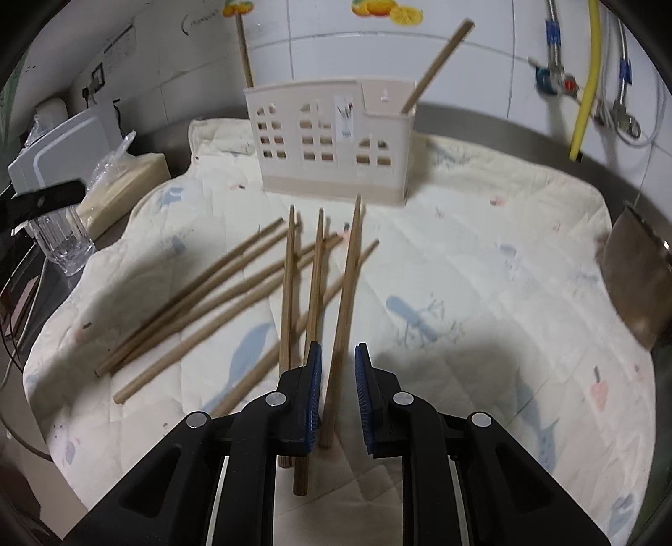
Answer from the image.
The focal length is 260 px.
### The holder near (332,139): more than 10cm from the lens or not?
yep

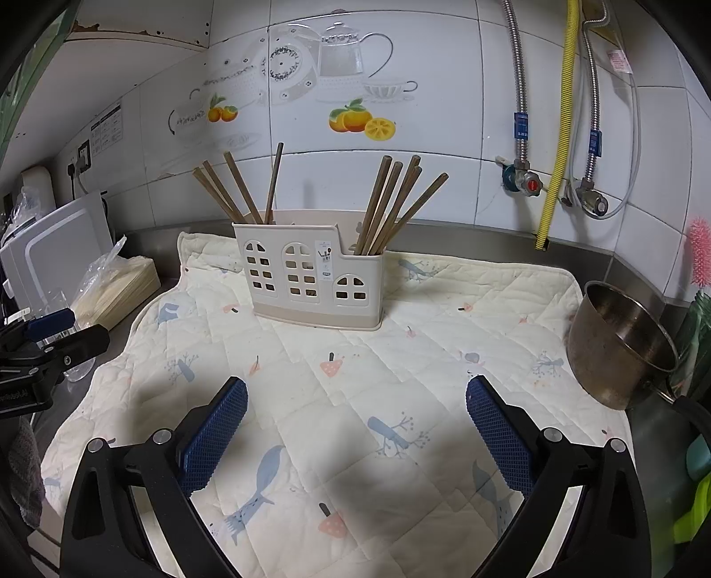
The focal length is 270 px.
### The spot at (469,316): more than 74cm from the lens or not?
nope

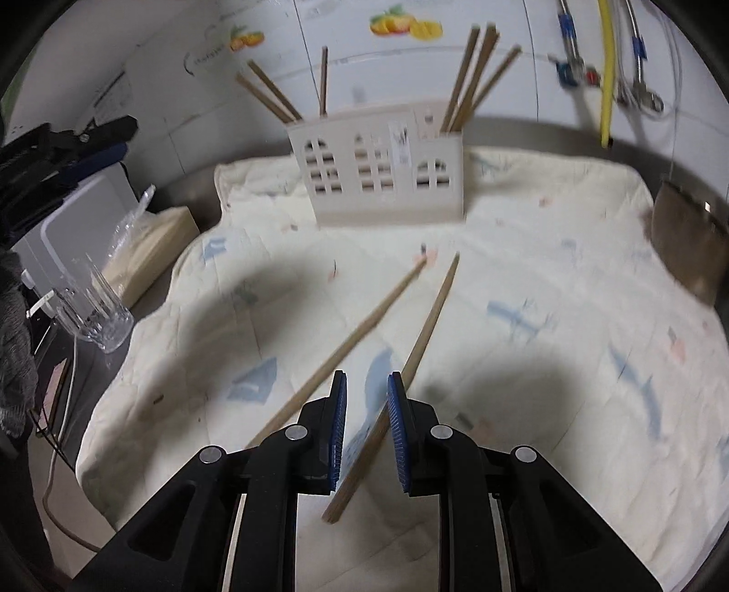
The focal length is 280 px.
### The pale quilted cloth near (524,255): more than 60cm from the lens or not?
nope

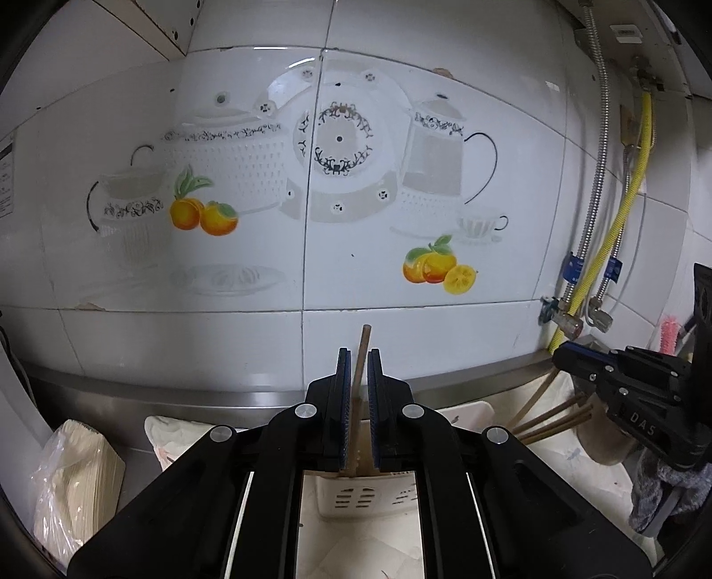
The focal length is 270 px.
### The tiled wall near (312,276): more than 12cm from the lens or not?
yep

